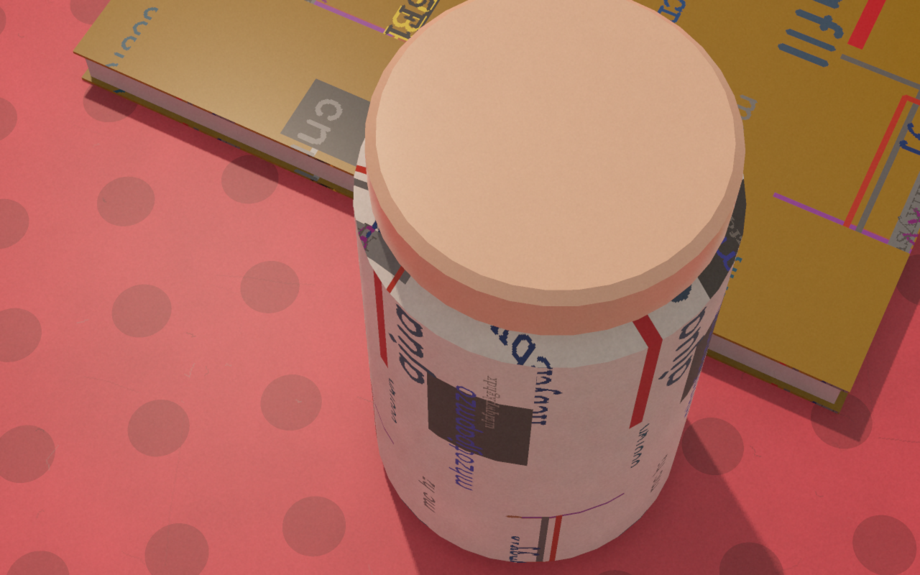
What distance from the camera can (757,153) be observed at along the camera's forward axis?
0.44 m

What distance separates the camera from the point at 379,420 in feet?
1.25

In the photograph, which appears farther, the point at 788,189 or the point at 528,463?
the point at 788,189

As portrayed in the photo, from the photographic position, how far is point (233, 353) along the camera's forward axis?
0.42 m

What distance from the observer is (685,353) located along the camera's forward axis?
320 mm

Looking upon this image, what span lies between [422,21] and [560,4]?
0.485ft

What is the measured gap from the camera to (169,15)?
0.46m

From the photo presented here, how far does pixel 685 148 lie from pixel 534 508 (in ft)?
0.32

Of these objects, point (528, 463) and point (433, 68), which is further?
point (528, 463)

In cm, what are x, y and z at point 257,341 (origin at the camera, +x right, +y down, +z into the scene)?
(-5.0, 1.3, 42.6)

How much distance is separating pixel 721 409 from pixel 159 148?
0.16 m

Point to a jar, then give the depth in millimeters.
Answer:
(543,265), 287 millimeters

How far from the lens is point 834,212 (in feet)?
1.41

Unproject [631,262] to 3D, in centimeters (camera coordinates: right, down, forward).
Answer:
(2.9, -0.4, 28.7)

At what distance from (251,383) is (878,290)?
155 millimetres

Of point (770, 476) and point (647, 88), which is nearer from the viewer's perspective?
point (647, 88)

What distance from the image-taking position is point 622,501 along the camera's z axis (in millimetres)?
375

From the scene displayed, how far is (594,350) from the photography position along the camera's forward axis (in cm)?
30.0
